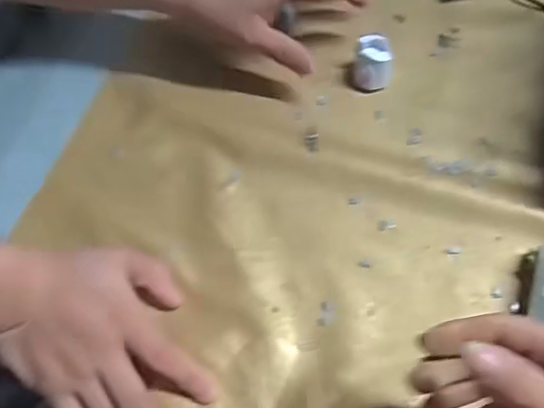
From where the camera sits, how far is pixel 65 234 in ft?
1.429

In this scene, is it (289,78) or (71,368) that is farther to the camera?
(289,78)

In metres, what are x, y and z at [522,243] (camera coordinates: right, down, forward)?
(0.174, 0.028, 0.401)

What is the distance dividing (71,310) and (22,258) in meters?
0.044

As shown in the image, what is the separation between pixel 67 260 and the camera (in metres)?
0.387

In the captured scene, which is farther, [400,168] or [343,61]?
[343,61]

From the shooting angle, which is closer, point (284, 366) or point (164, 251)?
point (284, 366)

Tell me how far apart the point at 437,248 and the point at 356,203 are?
0.217 feet

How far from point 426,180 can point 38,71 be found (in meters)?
0.341

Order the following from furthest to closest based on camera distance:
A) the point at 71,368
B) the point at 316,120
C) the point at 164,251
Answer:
the point at 316,120 → the point at 164,251 → the point at 71,368

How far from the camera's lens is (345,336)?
38.4cm

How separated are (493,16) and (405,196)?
0.661 ft

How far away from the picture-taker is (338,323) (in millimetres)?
387

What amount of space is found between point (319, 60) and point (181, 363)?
0.274 m

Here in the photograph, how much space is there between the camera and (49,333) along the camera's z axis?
37.0cm

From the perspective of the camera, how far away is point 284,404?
370mm

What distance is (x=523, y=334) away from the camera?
0.878 feet

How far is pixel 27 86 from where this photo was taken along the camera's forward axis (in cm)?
50.5

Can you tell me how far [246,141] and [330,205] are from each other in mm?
87

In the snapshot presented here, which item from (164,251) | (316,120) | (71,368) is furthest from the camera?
(316,120)

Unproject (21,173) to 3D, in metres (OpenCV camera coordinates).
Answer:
(-0.196, -0.024, 0.466)

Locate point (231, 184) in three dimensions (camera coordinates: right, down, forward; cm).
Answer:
(-3.0, -1.5, 44.6)

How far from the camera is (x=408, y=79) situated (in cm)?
48.2
